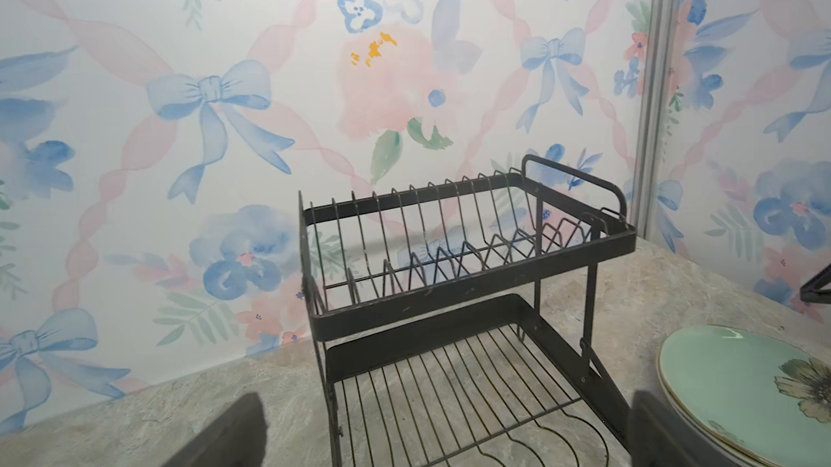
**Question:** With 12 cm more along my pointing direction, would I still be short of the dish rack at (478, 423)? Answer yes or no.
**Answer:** Yes

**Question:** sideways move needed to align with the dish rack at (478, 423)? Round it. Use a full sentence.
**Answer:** The horizontal offset in the image from the tool tip to the dish rack at (478, 423) is 4 cm right.

